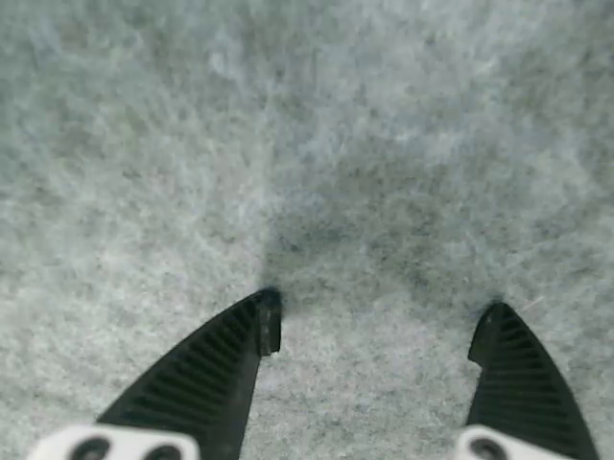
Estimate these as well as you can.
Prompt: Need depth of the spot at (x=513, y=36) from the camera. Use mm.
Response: Somewhere near 88 mm.

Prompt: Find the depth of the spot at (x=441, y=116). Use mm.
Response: 96 mm.

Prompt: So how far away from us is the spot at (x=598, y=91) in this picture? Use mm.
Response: About 91 mm from the camera.

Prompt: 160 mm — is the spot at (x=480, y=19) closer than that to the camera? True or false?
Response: true

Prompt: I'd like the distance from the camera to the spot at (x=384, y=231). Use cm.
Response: 10.9 cm.

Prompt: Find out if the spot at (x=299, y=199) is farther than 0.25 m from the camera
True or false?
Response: false

